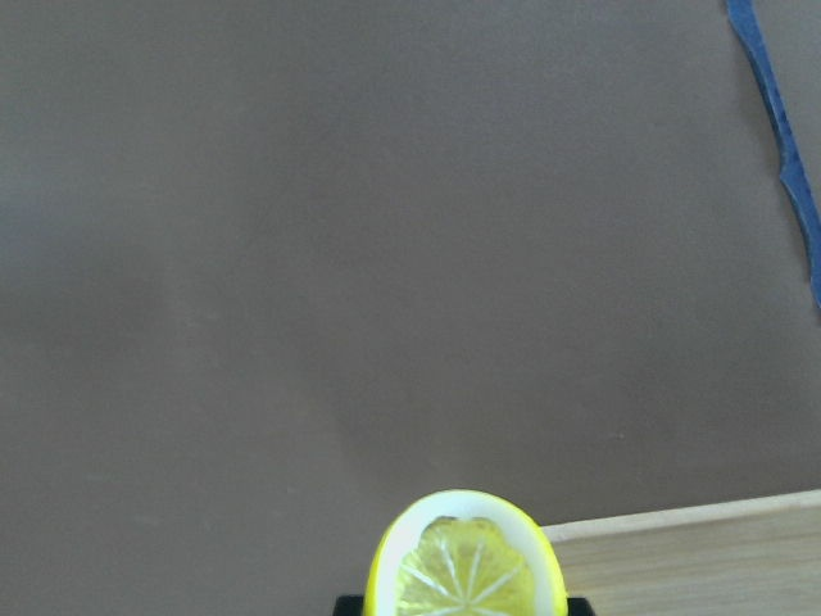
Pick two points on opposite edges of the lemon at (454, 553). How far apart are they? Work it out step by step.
Real span ≈ 4.1 cm
Edge pixels: (376, 553), (552, 553)
Span in pixels = 552 - 376 = 176 px
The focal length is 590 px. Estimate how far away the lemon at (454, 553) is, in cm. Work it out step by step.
Depth = focal length * real span / span in pixels = 590 * 4.1 / 176 = 13.7 cm
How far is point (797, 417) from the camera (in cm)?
22.7
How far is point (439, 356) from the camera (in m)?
0.256
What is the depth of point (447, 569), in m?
0.139
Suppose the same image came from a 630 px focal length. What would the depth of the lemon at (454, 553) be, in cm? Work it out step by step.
Depth = focal length * real span / span in pixels = 630 * 4.1 / 176 = 14.7 cm
